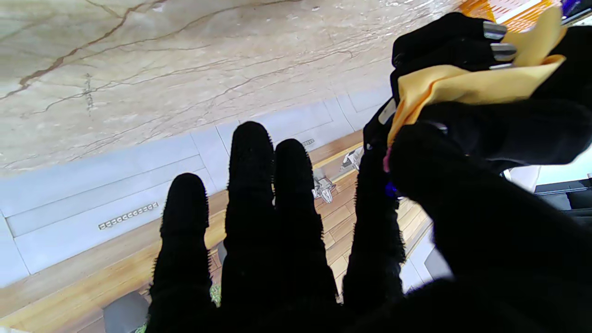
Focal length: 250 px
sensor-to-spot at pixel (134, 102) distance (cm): 24.9
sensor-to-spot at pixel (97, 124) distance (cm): 26.3
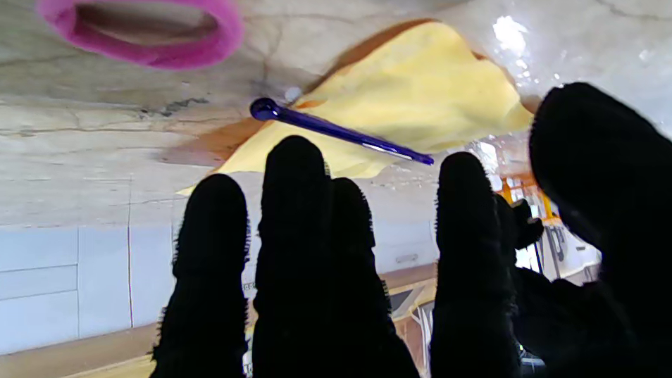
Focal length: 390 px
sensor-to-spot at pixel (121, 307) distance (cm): 45.5
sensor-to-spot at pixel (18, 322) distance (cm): 39.6
